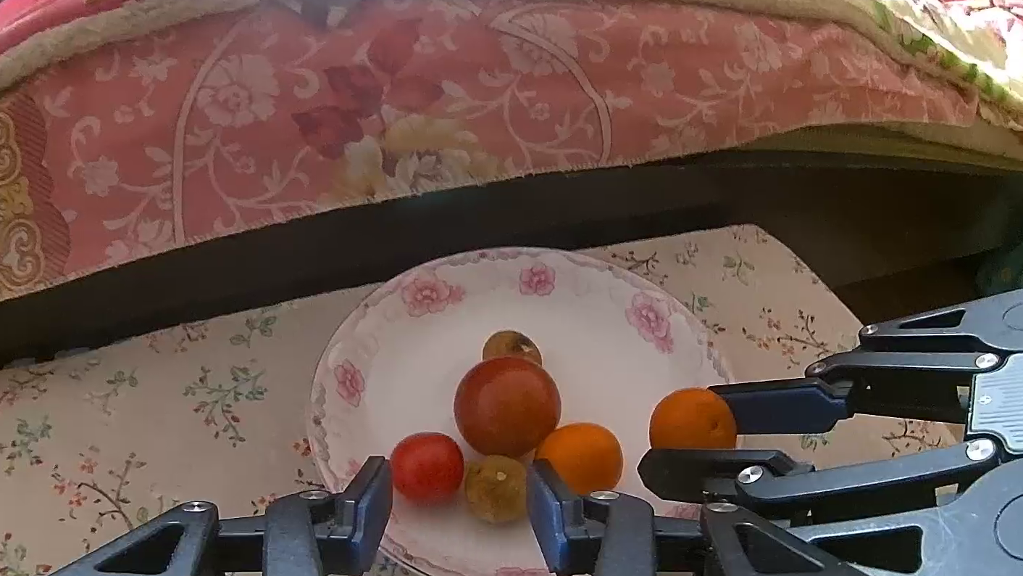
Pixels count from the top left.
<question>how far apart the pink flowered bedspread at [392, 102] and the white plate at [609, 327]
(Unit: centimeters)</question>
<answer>about 16.2cm</answer>
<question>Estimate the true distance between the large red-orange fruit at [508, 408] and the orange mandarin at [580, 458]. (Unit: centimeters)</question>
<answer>about 3.3cm</answer>
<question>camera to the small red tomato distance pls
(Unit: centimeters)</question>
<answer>about 19.7cm</answer>
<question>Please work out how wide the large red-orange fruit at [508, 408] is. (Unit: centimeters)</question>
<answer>about 4.1cm</answer>
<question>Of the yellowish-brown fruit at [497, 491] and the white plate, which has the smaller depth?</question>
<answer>the yellowish-brown fruit</answer>
